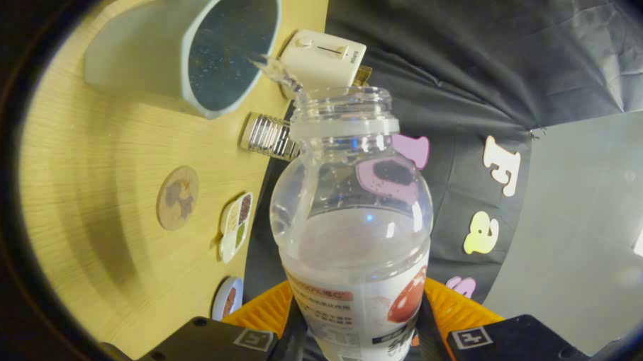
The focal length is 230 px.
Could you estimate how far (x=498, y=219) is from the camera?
97.6 cm

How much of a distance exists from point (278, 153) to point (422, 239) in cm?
34.6

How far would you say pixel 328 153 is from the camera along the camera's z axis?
0.08 metres

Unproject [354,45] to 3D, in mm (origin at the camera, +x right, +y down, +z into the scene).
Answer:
(50, -303, 380)

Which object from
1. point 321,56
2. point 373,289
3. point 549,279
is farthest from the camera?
point 549,279

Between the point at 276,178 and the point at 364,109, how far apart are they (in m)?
0.76

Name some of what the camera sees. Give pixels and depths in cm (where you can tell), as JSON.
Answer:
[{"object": "table", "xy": [118, 154]}, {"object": "cup", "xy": [190, 48]}, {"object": "bottle", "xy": [353, 239], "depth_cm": 7.5}]

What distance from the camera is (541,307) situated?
836 mm

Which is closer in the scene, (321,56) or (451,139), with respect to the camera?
(321,56)

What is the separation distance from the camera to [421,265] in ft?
0.26

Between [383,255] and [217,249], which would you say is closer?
[383,255]

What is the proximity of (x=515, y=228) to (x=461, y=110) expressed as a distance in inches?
34.81

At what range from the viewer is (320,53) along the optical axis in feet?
1.22

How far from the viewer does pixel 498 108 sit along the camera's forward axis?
2.953 feet

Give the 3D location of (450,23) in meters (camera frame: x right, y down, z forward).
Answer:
(0.392, -0.622, 0.515)

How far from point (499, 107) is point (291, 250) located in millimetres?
1299

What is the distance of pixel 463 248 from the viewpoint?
0.93 metres

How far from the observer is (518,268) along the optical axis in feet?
3.20
